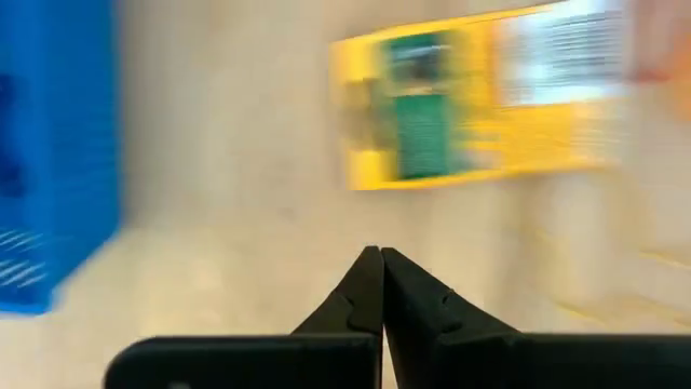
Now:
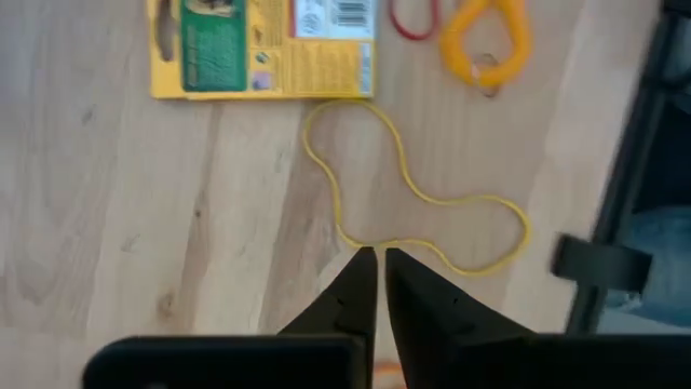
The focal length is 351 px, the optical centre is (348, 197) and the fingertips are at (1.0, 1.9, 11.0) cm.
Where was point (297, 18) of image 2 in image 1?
[513, 86]
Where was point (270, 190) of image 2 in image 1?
[477, 263]
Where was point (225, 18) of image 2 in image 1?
[432, 97]
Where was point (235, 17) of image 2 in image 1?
[444, 94]
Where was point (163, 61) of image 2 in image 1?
[361, 151]
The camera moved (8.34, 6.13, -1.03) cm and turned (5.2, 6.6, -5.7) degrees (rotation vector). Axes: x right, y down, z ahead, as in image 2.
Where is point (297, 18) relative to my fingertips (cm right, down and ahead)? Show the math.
Same point in image 1: (513, 86)
Lens distortion: small
With the camera's turn undone = (513, 86) rotated by (-5.2, -6.6, 5.7) degrees = (471, 138)
Shift in x = 471 - 297 = 174 px
Pixels from centre = 471 - 348 = 123 px
Depth = (focal length · move right - pixels from centre · move ahead) / shift = (351 · 8.34 - 123 · (-1.03)) / 174 = (2927.34 - (-126.69)) / 174 = 3054.03 / 174 = 17.6 cm
Right of the camera = (x - centre x) · depth / focal length = (297 - 348) · 17.6 / 351 = -2.6 cm
Down from the camera = (y - centre y) · depth / focal length = (18 - 197) · 17.6 / 351 = -9.0 cm
From the fingertips = (right, down, depth) - fingertips = (-2.6, -9.0, 17.6) - (1.0, 1.9, 11.0) = (-3.6, -10.9, 6.6) cm
If I closed now, would that point be between the fingertips? no
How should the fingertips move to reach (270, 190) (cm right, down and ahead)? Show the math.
Same point in image 1: (477, 263)
Lens distortion: small
With the camera's turn undone = (477, 263) rotated by (-5.2, -6.6, 5.7) degrees = (427, 304)
Shift in x = 427 - 270 = 157 px
Pixels from centre = 427 - 348 = 79 px
Depth = (focal length · move right - pixels from centre · move ahead) / shift = (351 · 8.34 - 79 · (-1.03)) / 157 = (2927.34 - (-81.37)) / 157 = 3008.71 / 157 = 19.2 cm
Right of the camera = (x - centre x) · depth / focal length = (270 - 348) · 19.2 / 351 = -4.3 cm
Down from the camera = (y - centre y) · depth / focal length = (190 - 197) · 19.2 / 351 = -0.4 cm
From the fingertips = (right, down, depth) - fingertips = (-4.3, -0.4, 19.2) - (1.0, 1.9, 11.0) = (-5.3, -2.3, 8.2) cm
If I closed now, would that point be between the fingertips? no
